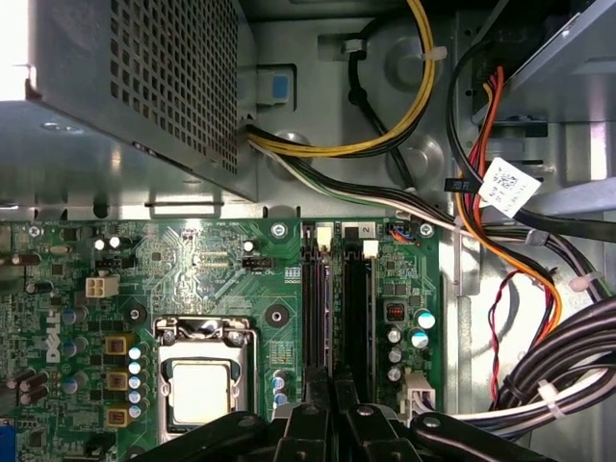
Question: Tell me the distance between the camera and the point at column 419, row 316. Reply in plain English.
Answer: From the viewpoint of this photo, the point at column 419, row 316 is 0.179 metres away.

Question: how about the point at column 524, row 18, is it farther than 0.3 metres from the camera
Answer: no

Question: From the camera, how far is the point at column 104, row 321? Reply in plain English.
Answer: Looking through the camera, the point at column 104, row 321 is about 0.198 metres away.

